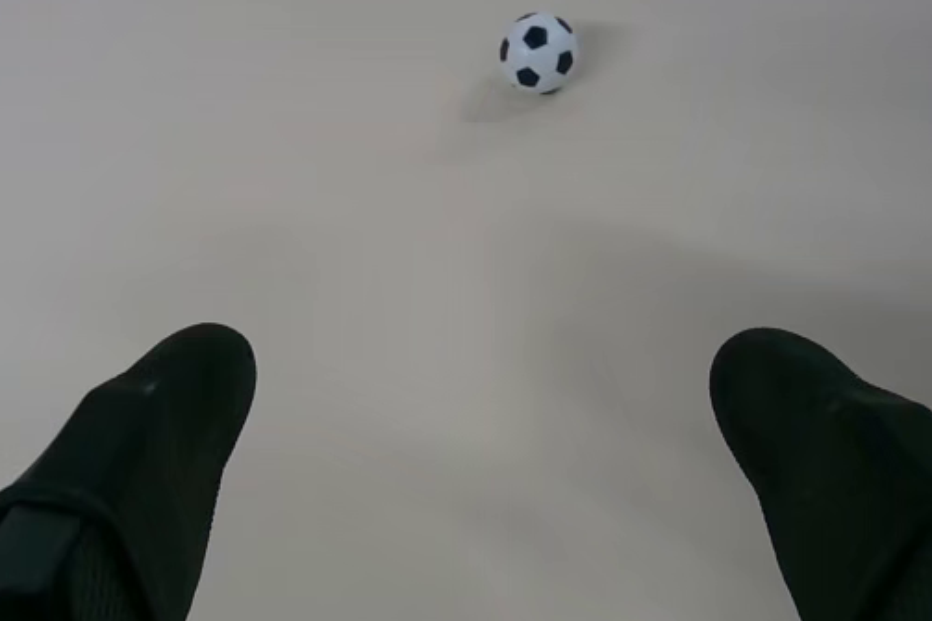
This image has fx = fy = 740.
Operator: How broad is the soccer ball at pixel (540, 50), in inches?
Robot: 1.0 inches
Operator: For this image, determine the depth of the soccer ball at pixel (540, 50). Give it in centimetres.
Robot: 23.1 centimetres
